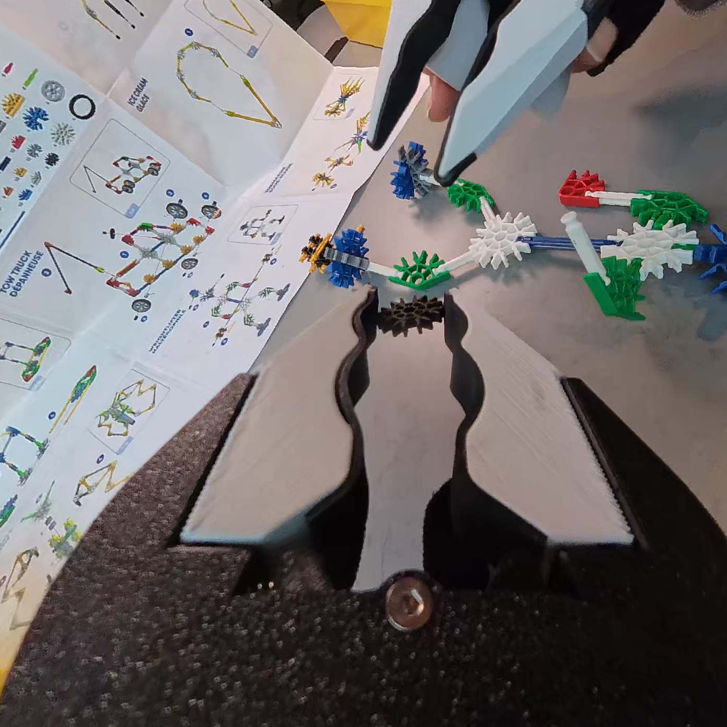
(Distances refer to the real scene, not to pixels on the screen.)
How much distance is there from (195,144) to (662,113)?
0.393 m

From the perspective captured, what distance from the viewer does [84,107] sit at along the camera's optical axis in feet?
1.172

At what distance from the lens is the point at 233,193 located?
0.439 metres

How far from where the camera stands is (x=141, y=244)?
415 mm

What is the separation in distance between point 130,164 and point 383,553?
390 millimetres

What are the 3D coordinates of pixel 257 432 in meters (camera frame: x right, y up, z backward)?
(-0.019, -0.013, -0.085)

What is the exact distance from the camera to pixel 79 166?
36.7 cm

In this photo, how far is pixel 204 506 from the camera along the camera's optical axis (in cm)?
7.3

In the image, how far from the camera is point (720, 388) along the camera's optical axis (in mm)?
142

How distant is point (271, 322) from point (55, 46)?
0.277m

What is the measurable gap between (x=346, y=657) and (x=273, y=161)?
0.472m

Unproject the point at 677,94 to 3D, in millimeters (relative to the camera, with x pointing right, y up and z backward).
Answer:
(184, 157, -213)

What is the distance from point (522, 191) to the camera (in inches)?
9.59

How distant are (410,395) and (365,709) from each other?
6.93 inches

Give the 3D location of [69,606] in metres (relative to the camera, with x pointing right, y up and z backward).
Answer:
(-0.038, -0.031, -0.063)

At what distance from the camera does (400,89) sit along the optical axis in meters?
0.154

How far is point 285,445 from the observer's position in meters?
0.082
